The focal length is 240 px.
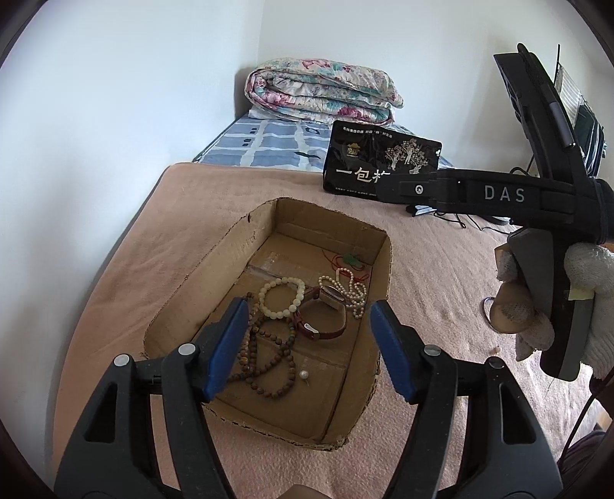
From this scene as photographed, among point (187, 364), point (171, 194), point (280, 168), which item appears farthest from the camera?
point (280, 168)

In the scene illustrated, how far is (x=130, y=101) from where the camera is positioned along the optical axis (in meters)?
0.251

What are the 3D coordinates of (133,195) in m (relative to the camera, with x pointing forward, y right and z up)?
(0.333, -0.312, 0.094)

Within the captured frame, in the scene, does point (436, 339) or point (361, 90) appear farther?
point (361, 90)

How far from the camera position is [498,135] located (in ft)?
4.532

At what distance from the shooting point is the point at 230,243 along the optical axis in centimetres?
25.6

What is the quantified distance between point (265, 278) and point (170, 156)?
39.9 cm

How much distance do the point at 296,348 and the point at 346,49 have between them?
160.6cm

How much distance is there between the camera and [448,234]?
42.8 cm

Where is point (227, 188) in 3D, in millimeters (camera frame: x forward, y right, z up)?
(434, -156, 119)

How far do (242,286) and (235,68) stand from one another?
96.9cm

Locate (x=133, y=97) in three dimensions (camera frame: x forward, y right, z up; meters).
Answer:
(0.253, -0.293, 0.250)

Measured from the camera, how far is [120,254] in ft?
0.889

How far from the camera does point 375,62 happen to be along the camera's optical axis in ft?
3.689

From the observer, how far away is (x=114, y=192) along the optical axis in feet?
0.904

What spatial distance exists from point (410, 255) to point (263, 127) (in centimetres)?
79.6

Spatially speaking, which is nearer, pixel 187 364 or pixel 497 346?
pixel 187 364

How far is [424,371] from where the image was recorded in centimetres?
6.7

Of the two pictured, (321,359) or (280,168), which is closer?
(321,359)

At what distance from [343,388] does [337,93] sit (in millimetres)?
1100

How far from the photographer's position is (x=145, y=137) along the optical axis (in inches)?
12.99

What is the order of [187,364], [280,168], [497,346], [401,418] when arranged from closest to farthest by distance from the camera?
[187,364] < [401,418] < [497,346] < [280,168]

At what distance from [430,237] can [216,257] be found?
374 mm
